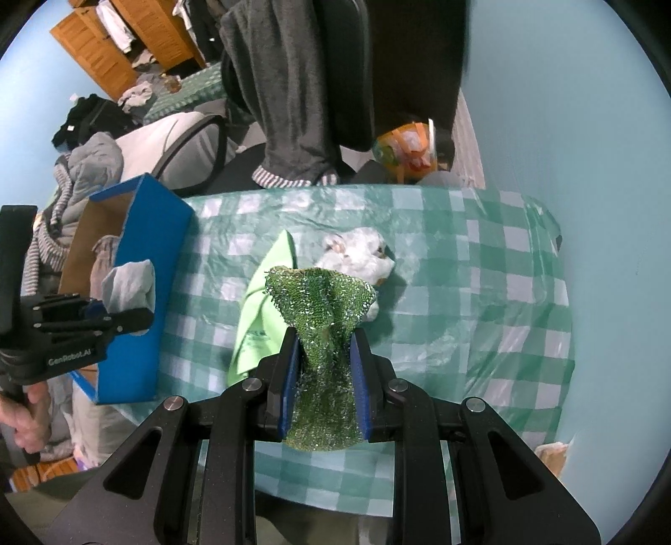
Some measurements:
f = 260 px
Question: What's the additional depth of the surface at (499, 120) compared with the surface at (119, 185) in cm?
Answer: 12.2 cm, approximately.

Question: Report the depth value at the surface at (534, 341). Use cm.
Answer: Approximately 20.3 cm.

Question: The surface at (187, 347) and the surface at (306, 361): which of them is farther from the lens?
Answer: The surface at (187, 347) is the more distant one.

